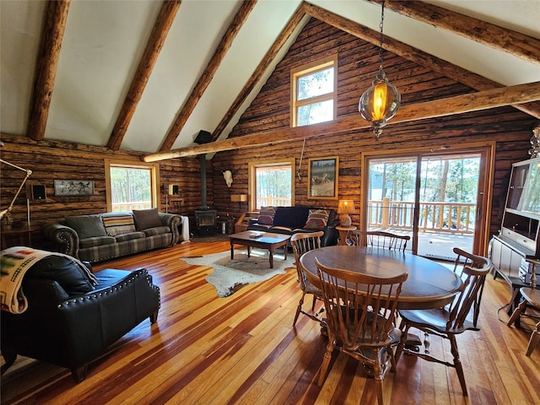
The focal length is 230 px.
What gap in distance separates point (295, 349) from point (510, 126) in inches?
183

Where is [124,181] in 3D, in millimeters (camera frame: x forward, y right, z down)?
(6262, -3997, -568)

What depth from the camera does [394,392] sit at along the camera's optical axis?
154cm

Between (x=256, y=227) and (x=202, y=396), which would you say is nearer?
(x=202, y=396)

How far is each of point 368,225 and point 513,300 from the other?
9.05 ft

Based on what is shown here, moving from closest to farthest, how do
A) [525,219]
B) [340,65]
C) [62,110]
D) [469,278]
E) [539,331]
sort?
[469,278], [539,331], [525,219], [62,110], [340,65]

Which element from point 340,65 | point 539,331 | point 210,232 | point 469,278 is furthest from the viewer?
point 210,232

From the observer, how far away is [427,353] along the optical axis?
188 cm

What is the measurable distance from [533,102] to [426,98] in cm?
153

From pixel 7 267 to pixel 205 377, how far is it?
1.52 m

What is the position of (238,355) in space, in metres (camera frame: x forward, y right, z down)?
(1.88, -0.26, 1.26)

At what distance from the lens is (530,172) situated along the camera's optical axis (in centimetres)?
305

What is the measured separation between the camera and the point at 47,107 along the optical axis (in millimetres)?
3875

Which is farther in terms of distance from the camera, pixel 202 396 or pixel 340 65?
pixel 340 65

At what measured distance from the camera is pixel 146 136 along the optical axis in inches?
221

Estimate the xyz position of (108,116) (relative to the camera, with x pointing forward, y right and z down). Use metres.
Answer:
(4.73, -3.35, -1.79)

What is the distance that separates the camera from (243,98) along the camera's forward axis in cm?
604

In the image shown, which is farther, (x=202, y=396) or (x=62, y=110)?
(x=62, y=110)

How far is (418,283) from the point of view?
5.13 feet

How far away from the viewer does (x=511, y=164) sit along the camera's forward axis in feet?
11.8

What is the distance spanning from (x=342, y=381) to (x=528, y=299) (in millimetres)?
1774

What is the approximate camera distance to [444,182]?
426 centimetres

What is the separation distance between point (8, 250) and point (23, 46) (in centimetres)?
332
